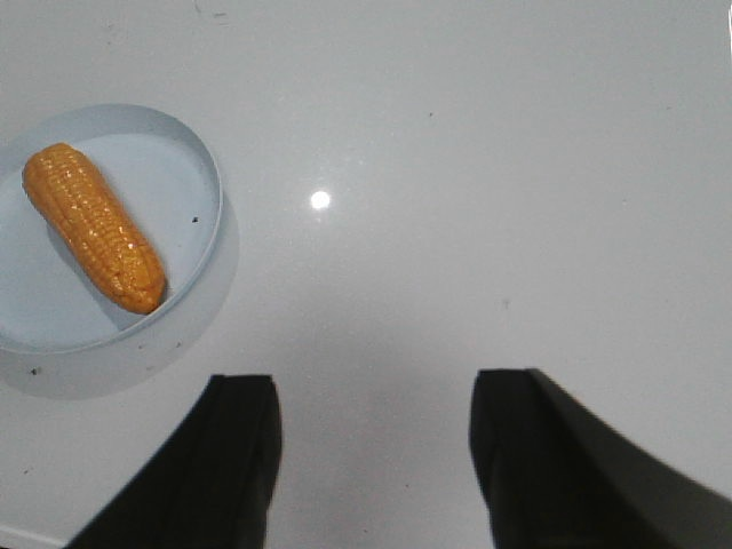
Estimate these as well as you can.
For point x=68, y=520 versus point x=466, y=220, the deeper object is point x=466, y=220.
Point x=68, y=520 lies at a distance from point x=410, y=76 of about 36 centimetres.
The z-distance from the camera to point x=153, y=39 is 46 centimetres.
